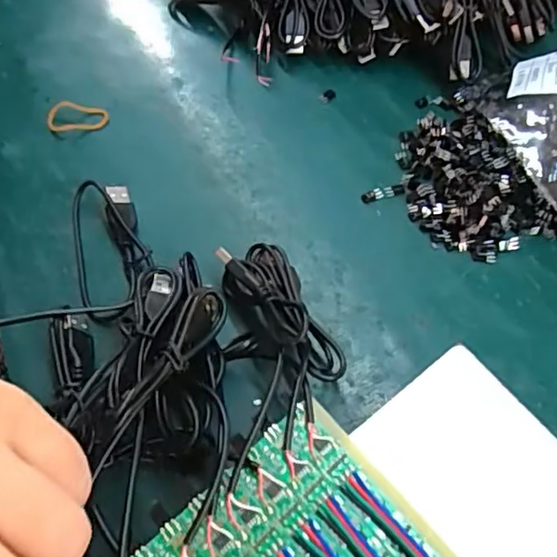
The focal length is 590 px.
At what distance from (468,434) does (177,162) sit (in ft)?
0.74

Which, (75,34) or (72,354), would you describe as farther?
(75,34)

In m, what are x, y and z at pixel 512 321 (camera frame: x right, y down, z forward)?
(0.120, 0.021, 0.302)

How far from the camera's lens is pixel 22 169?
0.35 m

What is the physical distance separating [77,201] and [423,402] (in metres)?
0.22

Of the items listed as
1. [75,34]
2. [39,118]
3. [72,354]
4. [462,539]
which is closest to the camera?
[462,539]

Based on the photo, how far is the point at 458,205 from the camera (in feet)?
1.07

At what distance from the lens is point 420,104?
376mm

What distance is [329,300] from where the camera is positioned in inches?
12.31

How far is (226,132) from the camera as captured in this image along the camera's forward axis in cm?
37.1

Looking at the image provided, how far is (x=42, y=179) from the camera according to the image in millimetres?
348

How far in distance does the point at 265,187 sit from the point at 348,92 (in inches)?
3.67

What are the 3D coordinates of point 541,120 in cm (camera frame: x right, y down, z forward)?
(14.7, -8.9, 31.3)

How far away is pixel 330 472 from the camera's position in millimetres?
233

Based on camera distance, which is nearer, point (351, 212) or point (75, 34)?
point (351, 212)

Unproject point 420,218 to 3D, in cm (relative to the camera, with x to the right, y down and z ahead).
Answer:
(8.2, -3.5, 33.1)

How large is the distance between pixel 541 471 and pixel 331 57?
0.28 meters

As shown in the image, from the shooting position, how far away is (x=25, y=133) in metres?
0.36

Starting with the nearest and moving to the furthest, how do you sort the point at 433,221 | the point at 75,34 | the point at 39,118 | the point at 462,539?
1. the point at 462,539
2. the point at 433,221
3. the point at 39,118
4. the point at 75,34

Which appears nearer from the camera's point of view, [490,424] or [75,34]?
[490,424]

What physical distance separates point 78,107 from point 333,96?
16.6 centimetres

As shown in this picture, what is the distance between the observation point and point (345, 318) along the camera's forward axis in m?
0.31

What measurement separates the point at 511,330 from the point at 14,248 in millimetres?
268
